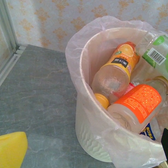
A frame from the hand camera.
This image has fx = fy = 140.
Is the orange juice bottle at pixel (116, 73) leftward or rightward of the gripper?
Right

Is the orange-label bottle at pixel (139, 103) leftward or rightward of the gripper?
Right

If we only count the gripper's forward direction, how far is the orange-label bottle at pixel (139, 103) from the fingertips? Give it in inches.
Approx. 4 in

